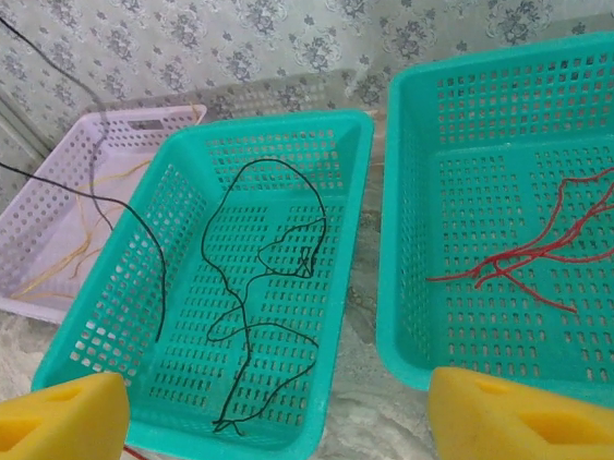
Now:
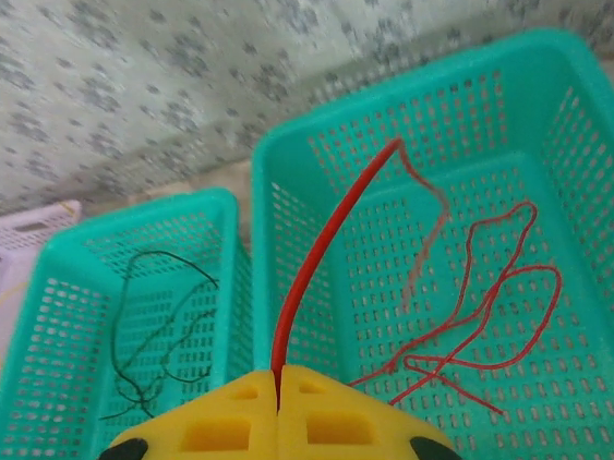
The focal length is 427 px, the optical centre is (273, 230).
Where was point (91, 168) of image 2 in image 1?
[216, 86]
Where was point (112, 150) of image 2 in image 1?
[244, 73]
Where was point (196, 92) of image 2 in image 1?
[343, 32]
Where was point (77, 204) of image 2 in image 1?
[204, 109]
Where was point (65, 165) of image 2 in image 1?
[196, 77]
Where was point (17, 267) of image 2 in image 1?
[113, 163]
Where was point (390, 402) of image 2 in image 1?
[471, 299]
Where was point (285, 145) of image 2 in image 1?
[419, 81]
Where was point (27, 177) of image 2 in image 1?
[156, 81]
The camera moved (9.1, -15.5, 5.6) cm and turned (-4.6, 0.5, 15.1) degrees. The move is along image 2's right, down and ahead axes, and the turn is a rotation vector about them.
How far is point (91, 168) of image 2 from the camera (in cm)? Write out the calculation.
Match in image 1: (216, 86)
Lens distortion: small
Corrected for the turn = (216, 86) rotated by (4.6, -0.5, -15.1) degrees = (169, 68)
Shift in y = 68 - 168 = -100 px
Pixels from centre = 68 - 230 = -162 px
Depth = (focal length · move down - pixels from centre · move ahead) / shift = (427 · (-15.5) - (-162) · 5.6) / (-100) = (-6618.5 - (-907.2)) / (-100) = -5711.3 / (-100) = 57.1 cm
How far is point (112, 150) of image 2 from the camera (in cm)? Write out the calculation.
Match in image 1: (244, 73)
Lens distortion: small
Corrected for the turn = (244, 73) rotated by (4.6, -0.5, -15.1) degrees = (193, 47)
Shift in y = 47 - 150 = -103 px
Pixels from centre = 47 - 230 = -183 px
Depth = (focal length · move down - pixels from centre · move ahead) / shift = (427 · (-15.5) - (-183) · 5.6) / (-103) = (-6618.5 - (-1024.8)) / (-103) = -5593.7 / (-103) = 54.3 cm
